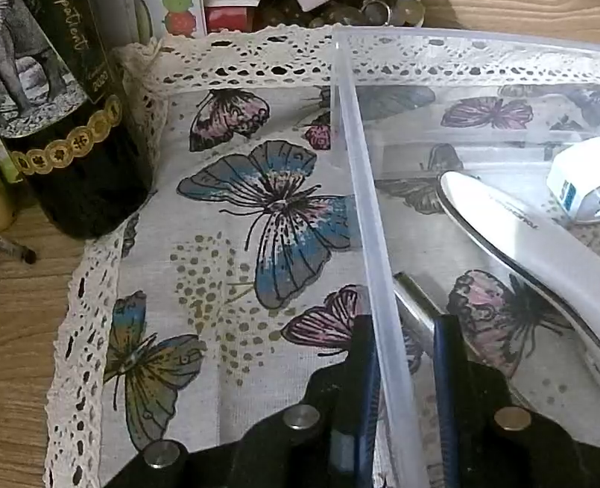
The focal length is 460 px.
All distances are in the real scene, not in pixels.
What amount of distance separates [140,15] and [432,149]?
176mm

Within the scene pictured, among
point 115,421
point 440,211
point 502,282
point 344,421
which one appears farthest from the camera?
point 440,211

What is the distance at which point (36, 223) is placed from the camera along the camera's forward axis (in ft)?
0.800

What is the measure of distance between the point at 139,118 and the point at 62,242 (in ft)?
0.276

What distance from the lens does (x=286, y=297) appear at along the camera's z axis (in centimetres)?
19.2

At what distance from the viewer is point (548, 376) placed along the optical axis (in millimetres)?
156

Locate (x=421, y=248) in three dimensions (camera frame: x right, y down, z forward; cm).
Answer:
(5.4, 0.2, 20.0)

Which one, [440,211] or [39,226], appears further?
[39,226]

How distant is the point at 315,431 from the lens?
0.078 m

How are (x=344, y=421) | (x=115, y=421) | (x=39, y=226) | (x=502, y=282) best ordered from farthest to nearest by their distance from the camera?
1. (x=39, y=226)
2. (x=502, y=282)
3. (x=115, y=421)
4. (x=344, y=421)

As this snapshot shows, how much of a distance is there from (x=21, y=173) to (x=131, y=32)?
0.092 m

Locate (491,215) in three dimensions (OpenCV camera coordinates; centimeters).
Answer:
(8.0, -1.2, 18.0)

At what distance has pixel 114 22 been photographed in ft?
0.673

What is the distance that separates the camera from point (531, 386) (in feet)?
0.507

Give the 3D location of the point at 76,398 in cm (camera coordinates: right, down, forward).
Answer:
(-9.8, 6.5, 17.1)

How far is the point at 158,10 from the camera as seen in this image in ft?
0.708

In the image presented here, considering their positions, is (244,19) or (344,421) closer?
(344,421)

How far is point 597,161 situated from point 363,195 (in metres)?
0.138

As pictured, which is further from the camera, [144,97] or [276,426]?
[144,97]

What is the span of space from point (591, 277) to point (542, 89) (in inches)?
4.43

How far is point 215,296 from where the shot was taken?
19.5 cm

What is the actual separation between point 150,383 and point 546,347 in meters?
0.161

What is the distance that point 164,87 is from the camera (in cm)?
24.6
